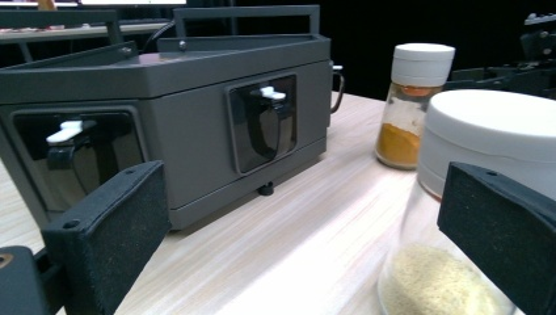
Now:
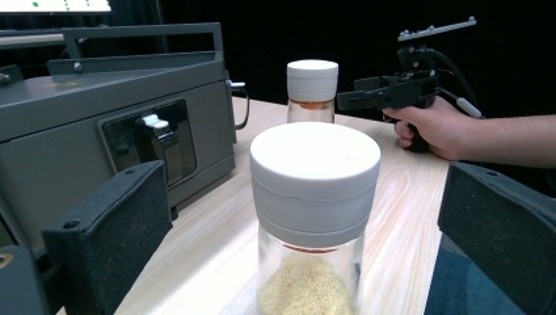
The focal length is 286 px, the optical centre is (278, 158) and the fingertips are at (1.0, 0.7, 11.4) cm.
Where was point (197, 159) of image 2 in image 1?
[297, 137]
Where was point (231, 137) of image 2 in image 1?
[326, 119]
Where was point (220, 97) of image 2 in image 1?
[323, 78]
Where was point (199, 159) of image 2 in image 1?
[299, 137]
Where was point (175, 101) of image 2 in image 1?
[287, 76]
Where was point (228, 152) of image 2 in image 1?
[322, 135]
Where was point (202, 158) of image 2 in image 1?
[302, 136]
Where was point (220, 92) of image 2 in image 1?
[324, 72]
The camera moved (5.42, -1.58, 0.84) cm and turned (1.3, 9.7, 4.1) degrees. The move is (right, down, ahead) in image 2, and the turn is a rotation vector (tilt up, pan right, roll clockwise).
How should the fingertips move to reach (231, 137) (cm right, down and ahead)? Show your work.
In image 1: (326, 119)
Lens distortion: small
Corrected for the turn = (326, 119) rotated by (-1.3, -9.7, -4.1) degrees = (274, 125)
Disparity in x = 274 - 231 = 43 px
Pixels from centre = 274 - 278 = -4 px
Depth = (focal length × move right - pixels from centre × move ahead) / disparity = (286 × 5.42 - (-4) × 0.84) / 43 = (1550.12 - (-3.36)) / 43 = 1553.48 / 43 = 36.1 cm
Right of the camera = (x - centre x) × depth / focal length = (231 - 278) × 36.1 / 286 = -5.9 cm
Down from the camera = (y - centre y) × depth / focal length = (137 - 158) × 36.1 / 286 = -2.7 cm
Offset = (right, down, depth) - fingertips = (-5.9, -2.7, 36.1) - (1.0, 0.7, 11.4) = (-6.9, -3.4, 24.7) cm
Between the fingers? no
